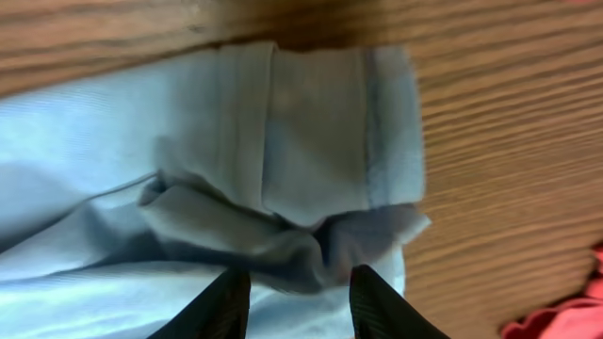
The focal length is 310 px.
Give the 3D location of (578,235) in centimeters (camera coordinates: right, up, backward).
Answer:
(15.3, -3.7, -16.6)

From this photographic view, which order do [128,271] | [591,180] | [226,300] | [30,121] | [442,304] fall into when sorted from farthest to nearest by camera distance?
[442,304] > [591,180] > [128,271] > [30,121] > [226,300]

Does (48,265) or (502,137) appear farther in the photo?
(502,137)

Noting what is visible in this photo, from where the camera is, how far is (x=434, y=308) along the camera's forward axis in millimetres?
187

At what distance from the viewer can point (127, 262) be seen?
0.377 ft

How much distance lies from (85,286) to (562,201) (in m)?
0.215

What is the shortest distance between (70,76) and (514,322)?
279mm

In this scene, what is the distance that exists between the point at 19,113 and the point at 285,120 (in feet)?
0.259

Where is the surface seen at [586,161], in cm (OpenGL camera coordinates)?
(13.1, 0.3, -13.8)

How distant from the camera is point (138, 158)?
0.337ft

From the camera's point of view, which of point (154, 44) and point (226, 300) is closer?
point (226, 300)

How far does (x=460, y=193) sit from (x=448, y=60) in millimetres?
64

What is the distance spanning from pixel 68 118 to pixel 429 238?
0.157 m

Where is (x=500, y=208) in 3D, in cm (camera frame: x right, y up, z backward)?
(9.9, -2.0, -14.8)

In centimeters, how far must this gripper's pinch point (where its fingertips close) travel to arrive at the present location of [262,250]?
2.0

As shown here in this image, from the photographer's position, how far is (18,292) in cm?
11.0

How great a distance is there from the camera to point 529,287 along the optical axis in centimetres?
18.7

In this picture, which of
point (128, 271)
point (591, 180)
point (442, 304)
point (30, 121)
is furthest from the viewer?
point (442, 304)

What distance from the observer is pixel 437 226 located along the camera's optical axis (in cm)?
15.0

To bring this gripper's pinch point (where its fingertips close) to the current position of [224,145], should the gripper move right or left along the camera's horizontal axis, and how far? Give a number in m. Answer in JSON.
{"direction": "left", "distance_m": 0.022}

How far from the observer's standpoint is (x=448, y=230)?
0.152m

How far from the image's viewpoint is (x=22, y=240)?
0.362 ft

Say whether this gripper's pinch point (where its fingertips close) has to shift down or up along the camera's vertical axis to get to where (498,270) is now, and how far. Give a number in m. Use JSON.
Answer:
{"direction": "down", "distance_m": 0.024}

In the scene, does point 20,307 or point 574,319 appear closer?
point 20,307

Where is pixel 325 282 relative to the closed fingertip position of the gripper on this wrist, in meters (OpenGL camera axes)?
(0.010, -0.008, -0.021)

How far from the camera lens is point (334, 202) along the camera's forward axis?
90mm

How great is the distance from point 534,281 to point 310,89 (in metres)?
0.194
